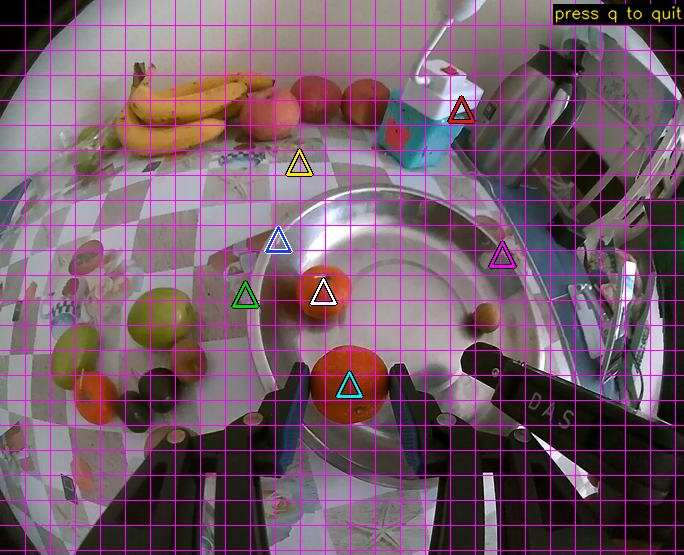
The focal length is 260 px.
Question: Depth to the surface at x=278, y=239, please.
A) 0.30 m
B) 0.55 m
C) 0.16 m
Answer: C)

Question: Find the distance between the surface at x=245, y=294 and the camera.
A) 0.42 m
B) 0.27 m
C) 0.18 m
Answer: C)

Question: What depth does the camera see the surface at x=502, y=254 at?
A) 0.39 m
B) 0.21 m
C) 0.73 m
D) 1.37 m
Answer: B)

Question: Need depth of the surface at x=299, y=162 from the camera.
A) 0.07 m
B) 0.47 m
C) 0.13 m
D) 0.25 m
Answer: D)

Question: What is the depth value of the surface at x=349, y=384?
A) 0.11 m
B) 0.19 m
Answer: A)

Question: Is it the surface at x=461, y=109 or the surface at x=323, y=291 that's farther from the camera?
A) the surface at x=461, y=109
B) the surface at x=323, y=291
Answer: A)

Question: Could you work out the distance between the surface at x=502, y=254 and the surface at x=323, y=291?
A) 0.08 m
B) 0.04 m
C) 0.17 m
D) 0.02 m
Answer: C)

